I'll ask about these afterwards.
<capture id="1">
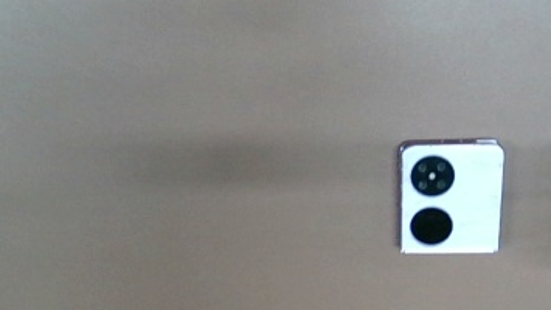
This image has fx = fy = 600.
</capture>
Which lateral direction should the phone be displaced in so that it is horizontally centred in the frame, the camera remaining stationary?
left
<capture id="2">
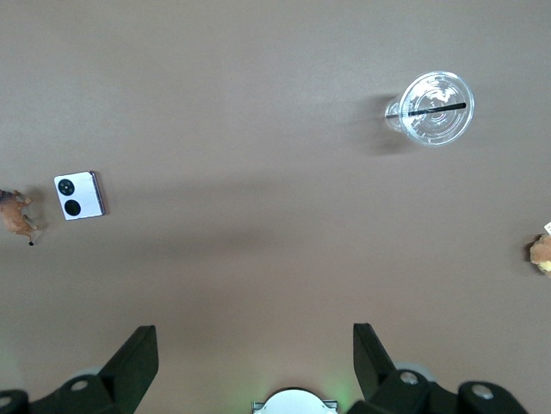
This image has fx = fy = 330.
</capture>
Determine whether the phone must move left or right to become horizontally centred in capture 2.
right
